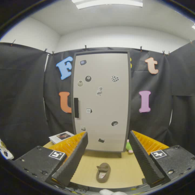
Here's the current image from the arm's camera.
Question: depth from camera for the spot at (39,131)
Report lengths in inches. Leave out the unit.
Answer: 37.8

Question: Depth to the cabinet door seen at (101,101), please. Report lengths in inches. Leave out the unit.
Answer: 21.3

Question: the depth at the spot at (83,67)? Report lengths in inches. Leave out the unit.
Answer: 22.0

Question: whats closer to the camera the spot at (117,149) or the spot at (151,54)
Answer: spot at (117,149)

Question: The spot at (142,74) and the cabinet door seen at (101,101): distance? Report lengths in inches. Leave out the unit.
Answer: 30.5

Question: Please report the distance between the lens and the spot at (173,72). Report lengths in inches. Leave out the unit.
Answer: 32.9

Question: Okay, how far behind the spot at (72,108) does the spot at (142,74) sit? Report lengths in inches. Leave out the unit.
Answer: 15.8

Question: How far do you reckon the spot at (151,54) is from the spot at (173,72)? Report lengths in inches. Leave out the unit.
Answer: 16.8

